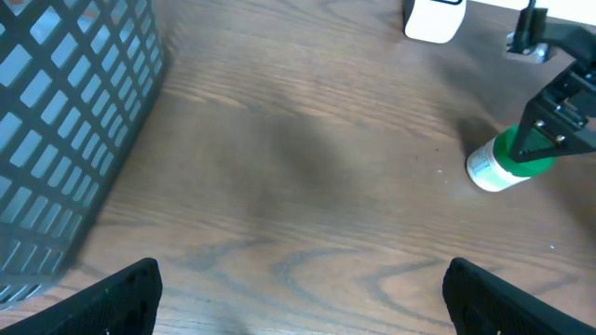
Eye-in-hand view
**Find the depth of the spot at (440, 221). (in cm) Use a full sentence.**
In camera coordinates, the spot at (440, 221) has a depth of 41.0 cm.

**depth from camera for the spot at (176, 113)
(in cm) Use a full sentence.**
The spot at (176, 113) has a depth from the camera of 41.8 cm.

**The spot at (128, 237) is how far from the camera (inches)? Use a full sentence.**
The estimated depth of the spot at (128, 237) from the camera is 13.7 in.

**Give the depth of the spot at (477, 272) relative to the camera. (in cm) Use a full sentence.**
Along the camera's viewing axis, the spot at (477, 272) is 8.1 cm out.

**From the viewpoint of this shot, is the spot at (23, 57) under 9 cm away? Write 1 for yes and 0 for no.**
0

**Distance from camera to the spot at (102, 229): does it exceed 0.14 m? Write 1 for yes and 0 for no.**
1

